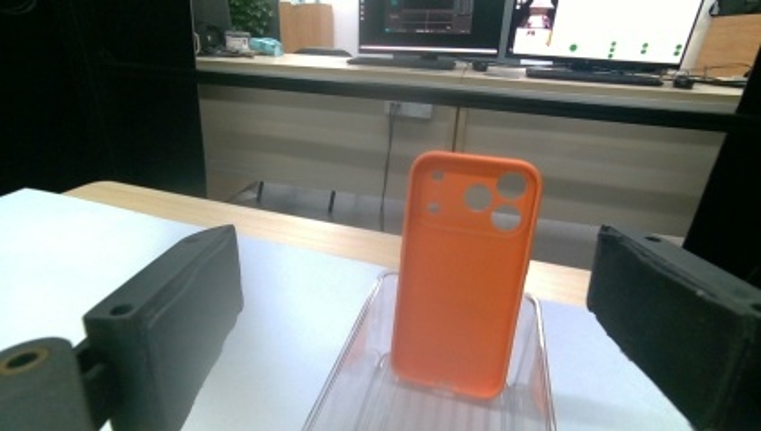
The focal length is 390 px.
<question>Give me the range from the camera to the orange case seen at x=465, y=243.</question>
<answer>About 23.8 cm.</answer>
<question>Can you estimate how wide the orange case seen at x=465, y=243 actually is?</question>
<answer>Around 7.6 cm across.</answer>
